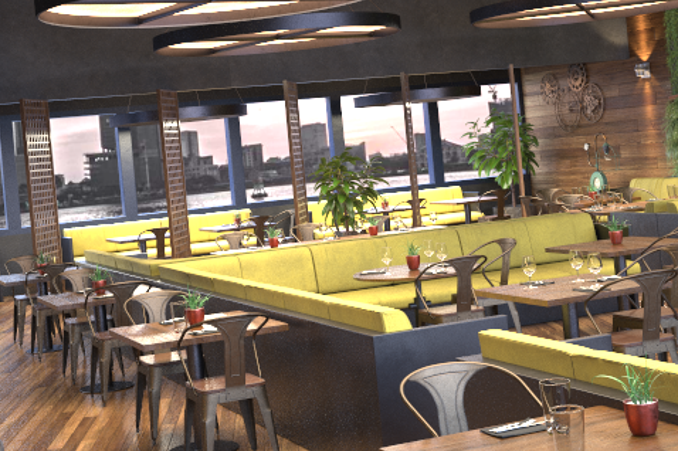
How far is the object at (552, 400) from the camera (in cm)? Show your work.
Endpoints: (542, 379), (551, 432)
Physical size ≈ 17.9 cm
Size in pixels = √((551 - 542)² + (432 - 379)²) = 54 px
Focal length ≈ 1260 px
Distance = focal length × physical size / size in pixels = 1260 × 17.9 / 54 = 417.7 cm
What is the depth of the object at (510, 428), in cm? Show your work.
Endpoints: (482, 432), (547, 422)
Physical size ≈ 22.7 cm
Size in pixels = √((547 - 482)² + (432 - 422)²) = 66 px
Distance = focal length × physical size / size in pixels = 1260 × 22.7 / 66 = 433.4 cm
